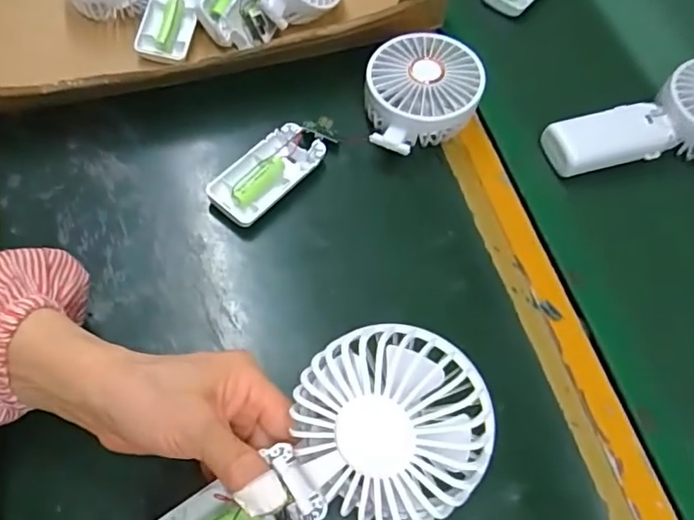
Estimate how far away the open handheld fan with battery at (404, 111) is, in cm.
41.3
